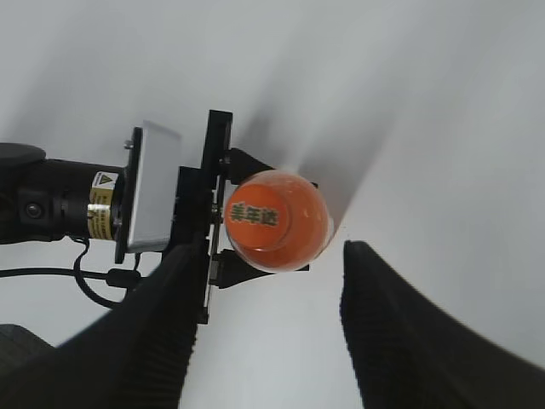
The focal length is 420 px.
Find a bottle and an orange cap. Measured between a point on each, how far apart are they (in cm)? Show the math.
Bottle: at (278, 223), depth ≈ 19.0 cm
Orange cap: at (258, 213), depth ≈ 19.0 cm
Difference across the image ≈ 1.0 cm
Depth difference = 19.0 − 19.0 = 0.0 cm
Total distance = √(difference across the image² + depth difference²) = √(1.0² + 0.0²) = 1.0 cm
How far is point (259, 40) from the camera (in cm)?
45.8
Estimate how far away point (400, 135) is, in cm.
41.7
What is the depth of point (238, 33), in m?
0.46
